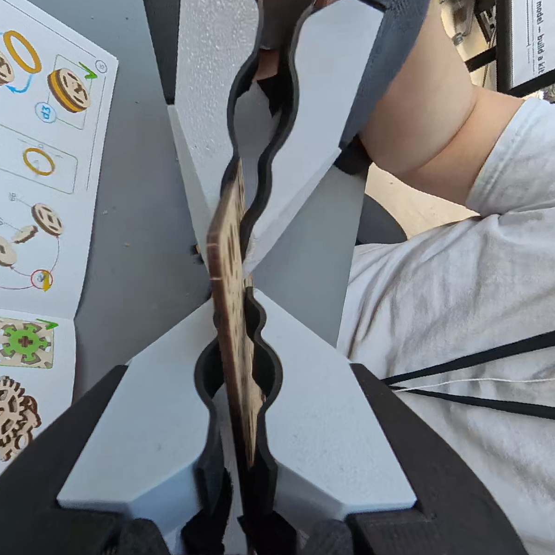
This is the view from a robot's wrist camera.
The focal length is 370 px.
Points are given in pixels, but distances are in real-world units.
**Question:** Between the spot at pixel x=37, y=272 and the spot at pixel x=480, y=42, what's the distance?
**Answer:** ~136.1 in

**Question:** The spot at pixel x=318, y=262 is it farther from camera than the spot at pixel x=4, y=155? Yes or no?
**Answer:** yes

**Question:** is the spot at pixel x=480, y=42 closer than 270 in to the camera
Yes or no?
**Answer:** yes

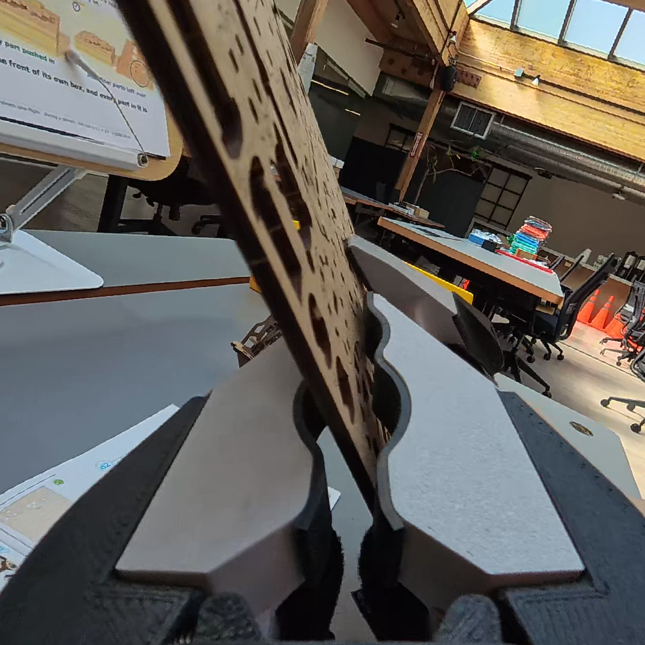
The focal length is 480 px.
**Question:** Between the spot at pixel x=429, y=253 and the spot at pixel x=417, y=384, what's the distance?
**Answer:** ~75.9 in

**Question:** The spot at pixel x=227, y=32 is it farther from camera than the spot at pixel x=304, y=130? Yes or no?
**Answer:** no

**Question:** is the spot at pixel x=429, y=253 closer than 34 in to the camera
Yes or no?
**Answer:** no

